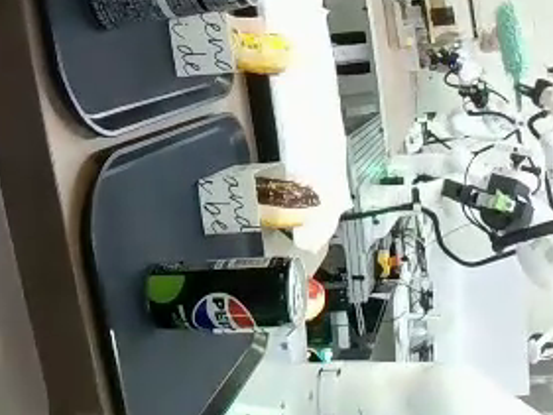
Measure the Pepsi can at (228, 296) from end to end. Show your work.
Real size ≈ 11.7 cm
Endpoints: (146, 296), (304, 296)
Size in pixels = 304 - 146 = 158 px
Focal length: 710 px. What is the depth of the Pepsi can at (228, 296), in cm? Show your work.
Depth = focal length * real size / size in pixels = 710 * 11.7 / 158 = 52.6 cm
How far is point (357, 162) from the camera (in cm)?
275.2
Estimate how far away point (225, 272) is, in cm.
50.9
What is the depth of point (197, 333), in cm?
62.5
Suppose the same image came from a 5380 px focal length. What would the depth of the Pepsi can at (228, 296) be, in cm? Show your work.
Depth = focal length * real size / size in pixels = 5380 * 11.7 / 158 = 398.4 cm
